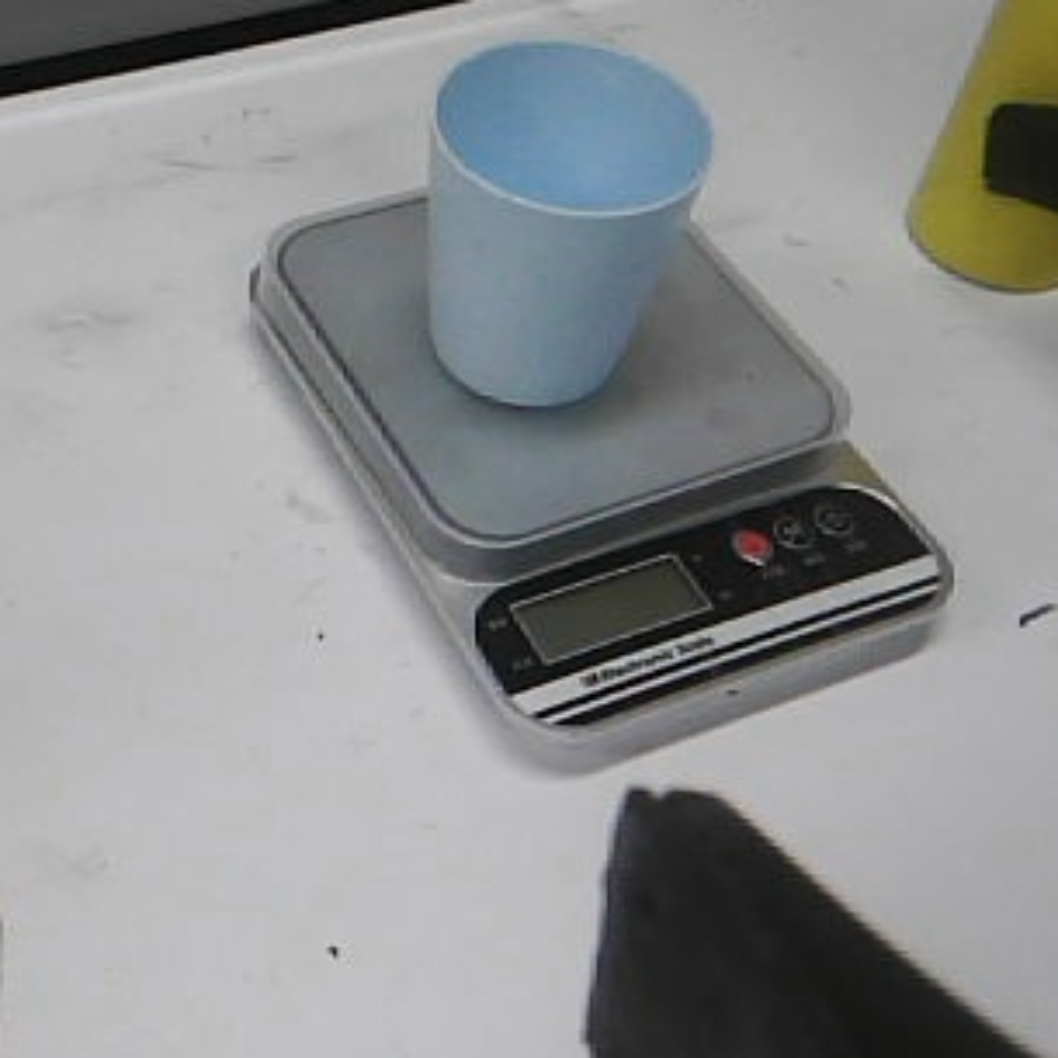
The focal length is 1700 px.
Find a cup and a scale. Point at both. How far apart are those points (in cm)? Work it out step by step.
Cup: at (570, 143), depth ≈ 48.3 cm
Scale: at (653, 560), depth ≈ 48.0 cm
Gap across the image ≈ 12.0 cm
Depth gap = 48.3 − 48.0 = 0.3 cm
Distance = √(gap across the image² + depth gap²) = √(12.0² + 0.3²) = 12.0 cm
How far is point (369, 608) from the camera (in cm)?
48.9
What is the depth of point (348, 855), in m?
0.44
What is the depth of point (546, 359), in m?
0.47
